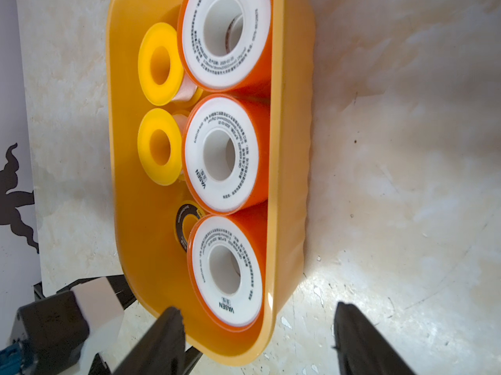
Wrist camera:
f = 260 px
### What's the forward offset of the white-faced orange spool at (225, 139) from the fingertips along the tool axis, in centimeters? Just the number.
11

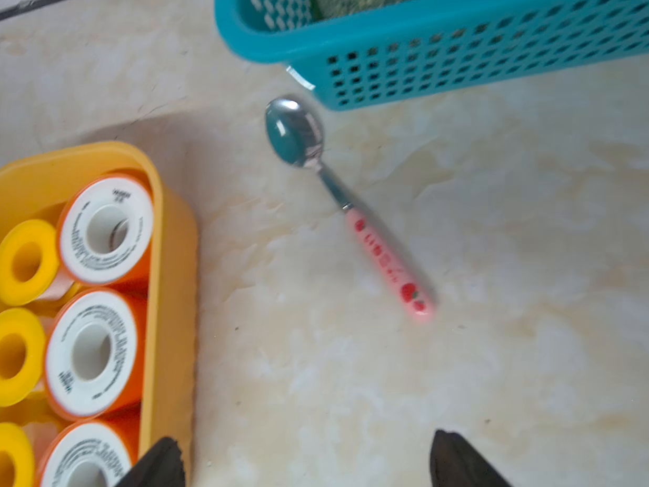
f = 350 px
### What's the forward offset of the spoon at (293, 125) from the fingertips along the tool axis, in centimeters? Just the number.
20

